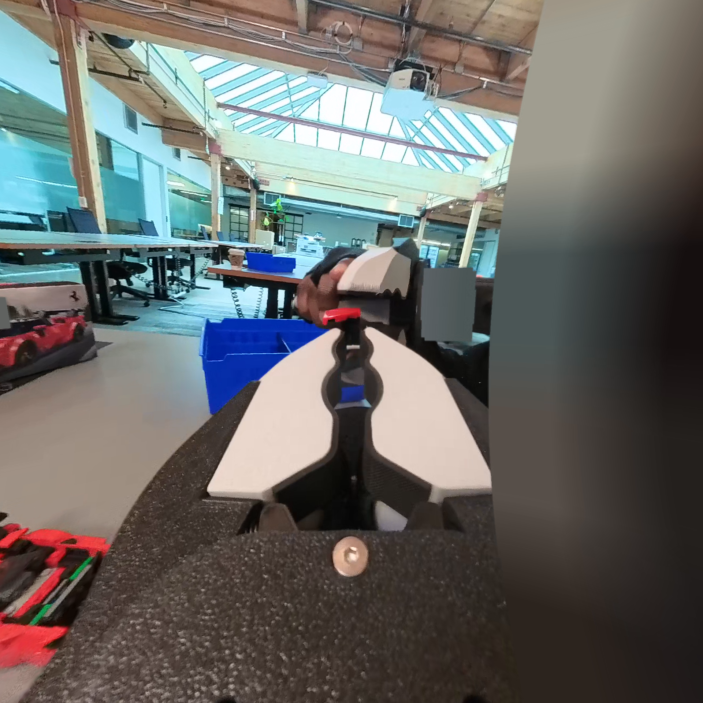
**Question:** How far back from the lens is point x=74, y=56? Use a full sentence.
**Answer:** Seen from the camera, point x=74, y=56 lies at a depth of 10.4 ft.

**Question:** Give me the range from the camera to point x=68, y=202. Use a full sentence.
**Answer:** Point x=68, y=202 has a depth from the camera of 14.7 ft.

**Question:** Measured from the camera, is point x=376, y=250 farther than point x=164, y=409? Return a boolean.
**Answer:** False

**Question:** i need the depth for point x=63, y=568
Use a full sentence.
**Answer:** Measured from the camera, point x=63, y=568 is 0.7 ft away.

